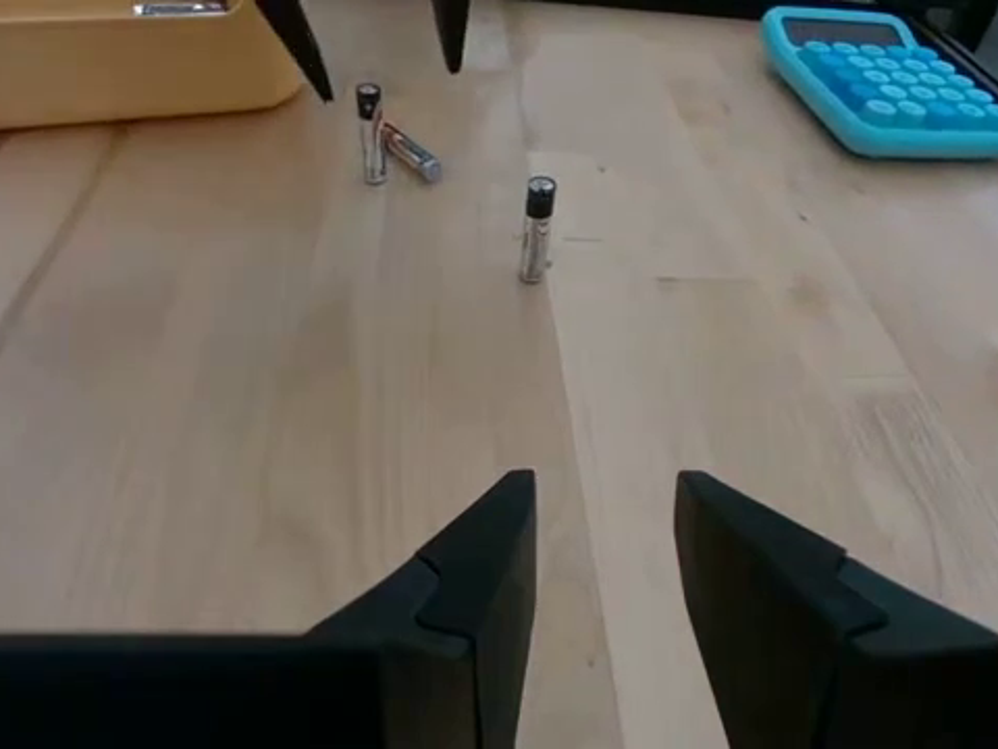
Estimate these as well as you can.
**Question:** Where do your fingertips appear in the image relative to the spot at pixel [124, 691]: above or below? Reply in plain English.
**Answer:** In the image, the fingertips are above the spot at pixel [124, 691].

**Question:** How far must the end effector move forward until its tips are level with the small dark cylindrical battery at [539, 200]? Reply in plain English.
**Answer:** For the fingertips to be even with the small dark cylindrical battery at [539, 200], the arm must advance 157 mm.

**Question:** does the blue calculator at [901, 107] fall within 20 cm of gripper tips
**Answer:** no

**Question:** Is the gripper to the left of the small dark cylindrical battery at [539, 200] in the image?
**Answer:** no

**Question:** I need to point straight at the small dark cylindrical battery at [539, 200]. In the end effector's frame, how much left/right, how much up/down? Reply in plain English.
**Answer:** The sideways and vertical offset from the gripper's axis to the small dark cylindrical battery at [539, 200] is 13 mm left and 29 mm up.

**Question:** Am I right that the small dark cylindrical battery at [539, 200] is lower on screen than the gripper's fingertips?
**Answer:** No.

